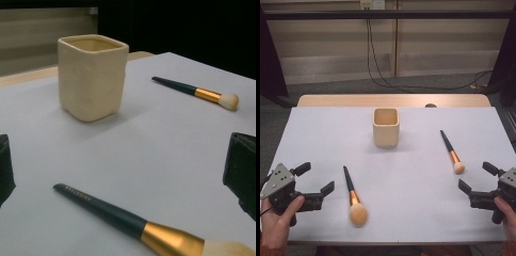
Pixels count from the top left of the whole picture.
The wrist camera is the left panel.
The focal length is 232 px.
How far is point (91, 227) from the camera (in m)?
0.208
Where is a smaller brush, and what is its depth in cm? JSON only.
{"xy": [200, 93], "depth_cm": 44.7}
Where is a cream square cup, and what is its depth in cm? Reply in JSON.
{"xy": [92, 77], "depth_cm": 30.2}
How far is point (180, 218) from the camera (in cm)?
22.2
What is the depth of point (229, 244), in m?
0.173
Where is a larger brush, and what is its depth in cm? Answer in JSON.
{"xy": [136, 223], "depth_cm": 19.7}
